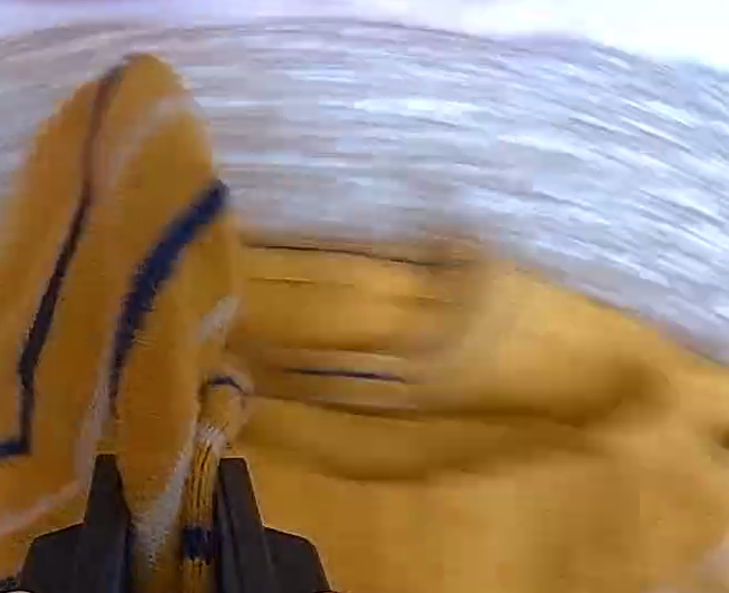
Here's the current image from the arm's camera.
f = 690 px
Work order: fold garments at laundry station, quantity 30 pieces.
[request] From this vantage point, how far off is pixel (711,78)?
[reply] Looks like 377 mm.
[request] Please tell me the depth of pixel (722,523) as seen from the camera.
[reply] I'd say 193 mm.
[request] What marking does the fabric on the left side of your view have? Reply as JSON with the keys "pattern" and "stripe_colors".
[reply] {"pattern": "stripes", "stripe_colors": ["dark blue", "white"]}
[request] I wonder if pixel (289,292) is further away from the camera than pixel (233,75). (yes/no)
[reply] no
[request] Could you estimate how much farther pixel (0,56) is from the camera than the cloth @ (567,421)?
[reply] The gap is 106 mm.
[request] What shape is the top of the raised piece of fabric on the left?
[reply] It rises to a rounded peak.
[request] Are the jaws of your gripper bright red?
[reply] No, they're black.
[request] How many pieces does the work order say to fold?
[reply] The work order says to fold 30 pieces.
